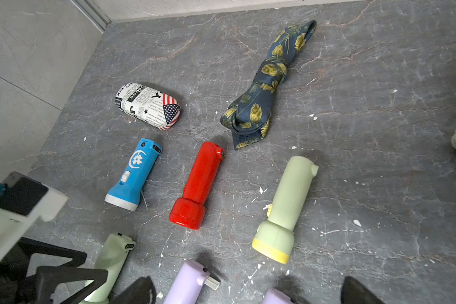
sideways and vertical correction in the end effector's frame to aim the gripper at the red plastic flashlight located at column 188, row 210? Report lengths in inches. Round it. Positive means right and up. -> (-3, -3)
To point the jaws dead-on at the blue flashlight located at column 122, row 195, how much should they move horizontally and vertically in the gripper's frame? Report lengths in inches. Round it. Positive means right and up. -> (-8, -3)
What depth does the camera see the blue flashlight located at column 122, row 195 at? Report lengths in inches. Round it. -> 12
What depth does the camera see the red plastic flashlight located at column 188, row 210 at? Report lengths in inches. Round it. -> 10
